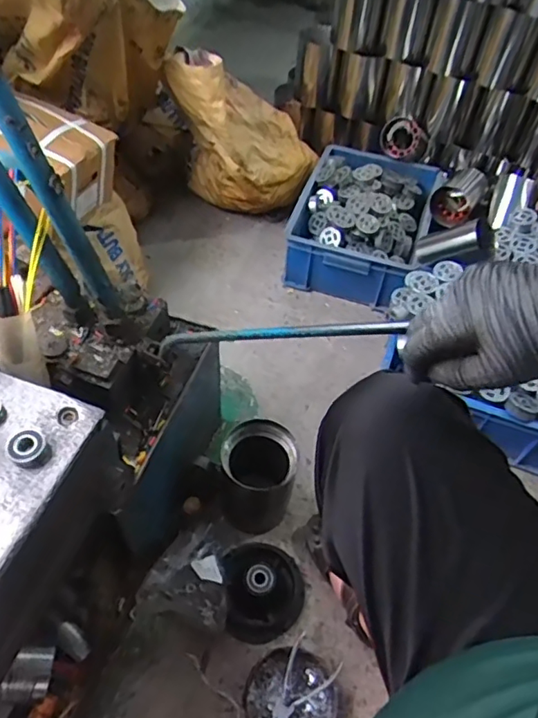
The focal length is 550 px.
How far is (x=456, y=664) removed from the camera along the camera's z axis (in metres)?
0.408

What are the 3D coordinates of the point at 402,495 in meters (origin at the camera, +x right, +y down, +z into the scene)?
(0.110, 0.113, 0.454)

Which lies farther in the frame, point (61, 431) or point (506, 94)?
point (506, 94)

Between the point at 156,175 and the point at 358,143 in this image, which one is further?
the point at 358,143

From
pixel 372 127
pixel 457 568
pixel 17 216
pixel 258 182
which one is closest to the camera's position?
pixel 457 568

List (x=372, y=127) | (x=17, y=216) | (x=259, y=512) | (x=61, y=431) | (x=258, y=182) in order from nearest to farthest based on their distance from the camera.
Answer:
(x=61, y=431) < (x=17, y=216) < (x=259, y=512) < (x=258, y=182) < (x=372, y=127)

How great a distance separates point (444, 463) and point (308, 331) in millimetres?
177

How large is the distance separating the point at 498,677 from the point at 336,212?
1.067 meters

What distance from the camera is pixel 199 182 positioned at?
1.470 metres

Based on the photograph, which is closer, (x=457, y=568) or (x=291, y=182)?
(x=457, y=568)

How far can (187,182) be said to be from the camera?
150.7 cm

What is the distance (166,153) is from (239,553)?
1033 mm

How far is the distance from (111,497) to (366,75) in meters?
1.354

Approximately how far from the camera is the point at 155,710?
77.1 cm

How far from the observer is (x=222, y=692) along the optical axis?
31.21 inches

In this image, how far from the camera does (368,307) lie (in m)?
1.279

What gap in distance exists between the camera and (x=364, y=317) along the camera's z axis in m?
1.282

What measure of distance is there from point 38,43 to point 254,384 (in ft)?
2.527

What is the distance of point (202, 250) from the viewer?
52.48 inches

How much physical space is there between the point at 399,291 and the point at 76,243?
64.2 centimetres

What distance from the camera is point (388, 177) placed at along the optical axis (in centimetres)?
136.5

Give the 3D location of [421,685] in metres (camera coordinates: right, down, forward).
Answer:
(0.112, 0.239, 0.404)

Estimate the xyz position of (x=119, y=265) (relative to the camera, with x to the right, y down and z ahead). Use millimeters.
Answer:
(-312, -195, 1147)
